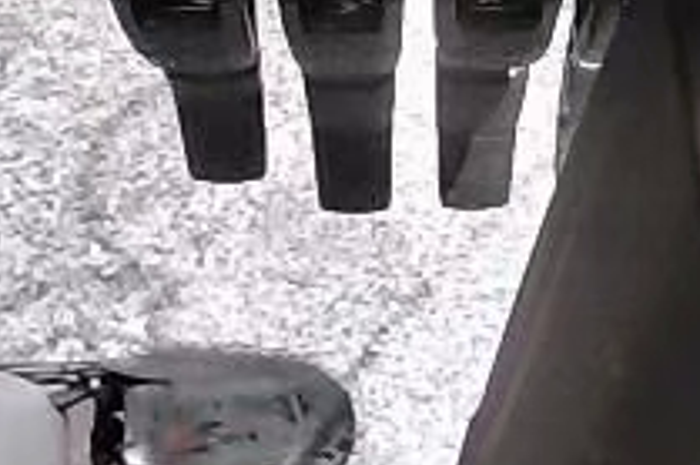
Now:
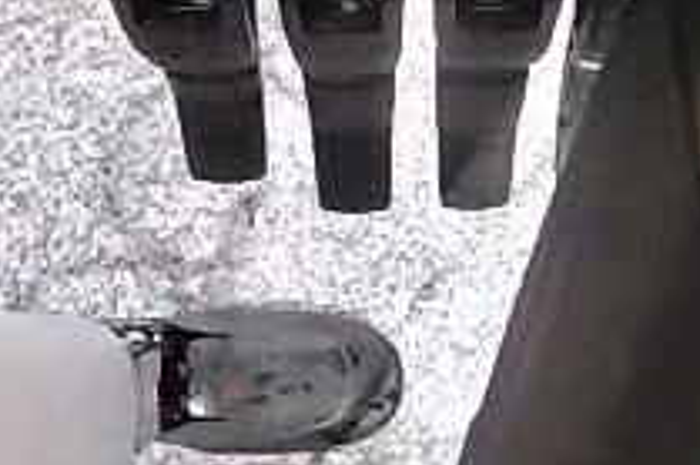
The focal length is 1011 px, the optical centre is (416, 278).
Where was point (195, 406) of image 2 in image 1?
[133, 456]
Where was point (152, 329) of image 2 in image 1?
[89, 374]
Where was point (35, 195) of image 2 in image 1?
out of view
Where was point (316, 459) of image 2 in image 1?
out of view
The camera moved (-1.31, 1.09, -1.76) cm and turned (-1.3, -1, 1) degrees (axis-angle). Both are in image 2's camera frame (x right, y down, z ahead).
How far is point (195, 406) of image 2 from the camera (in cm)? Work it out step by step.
In image 1: (133, 456)
Lens distortion: small
Without the rotation = (133, 456) rotated by (1.3, 1, -1) degrees = (156, 436)
Parallax in x = 156 - 195 = -39 px
Pixels from centre = 156 - 416 = -260 px
Depth = (focal length * move right - pixels from centre * move ahead) / parallax = (1011 * (-1.31) - (-260) * (-1.76)) / (-39) = (-1324.41 - 457.6) / (-39) = -1782.01 / (-39) = 45.7 cm
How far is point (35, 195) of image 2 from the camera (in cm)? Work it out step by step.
In image 1: out of view, so can't triangulate
Estimated depth ~ 49.5 cm
